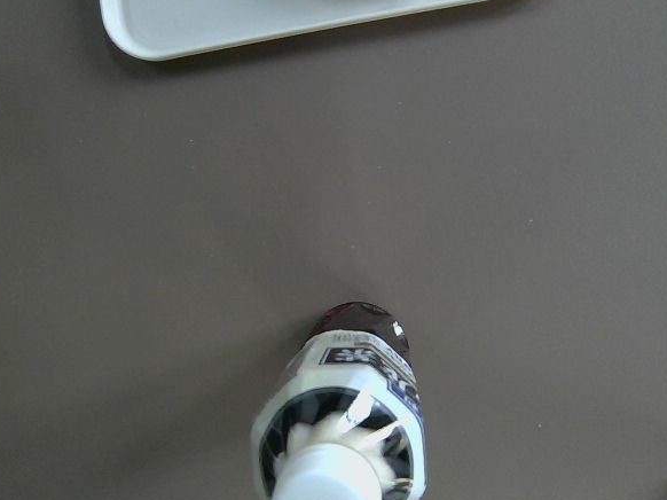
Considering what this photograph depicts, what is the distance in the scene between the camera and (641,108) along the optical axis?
1.090ft

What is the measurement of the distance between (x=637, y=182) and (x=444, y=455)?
21.4cm

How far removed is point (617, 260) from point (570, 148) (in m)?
0.077

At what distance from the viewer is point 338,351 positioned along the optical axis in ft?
0.692

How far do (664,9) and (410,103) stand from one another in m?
0.167

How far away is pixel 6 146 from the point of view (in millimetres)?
367

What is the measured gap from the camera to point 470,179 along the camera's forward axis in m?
0.342

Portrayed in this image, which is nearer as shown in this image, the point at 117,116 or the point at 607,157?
the point at 607,157

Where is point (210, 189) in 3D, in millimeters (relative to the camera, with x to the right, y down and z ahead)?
(-83, -41, 356)

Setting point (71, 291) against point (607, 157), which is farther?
point (71, 291)

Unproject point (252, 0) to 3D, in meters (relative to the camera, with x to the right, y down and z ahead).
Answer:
(-0.053, -0.164, 0.348)

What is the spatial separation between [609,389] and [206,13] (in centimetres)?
35.9

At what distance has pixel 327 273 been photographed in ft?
1.153

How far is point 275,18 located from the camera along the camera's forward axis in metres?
0.347

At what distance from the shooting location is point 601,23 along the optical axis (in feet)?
1.091

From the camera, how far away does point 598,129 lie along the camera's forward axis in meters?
0.335

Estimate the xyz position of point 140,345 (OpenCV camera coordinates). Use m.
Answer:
(-0.132, 0.066, 0.363)

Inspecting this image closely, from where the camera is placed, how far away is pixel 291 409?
182 mm

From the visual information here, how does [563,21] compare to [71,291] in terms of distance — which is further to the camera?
[71,291]

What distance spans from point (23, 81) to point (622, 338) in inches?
17.13

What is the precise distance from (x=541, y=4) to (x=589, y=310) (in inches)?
7.77
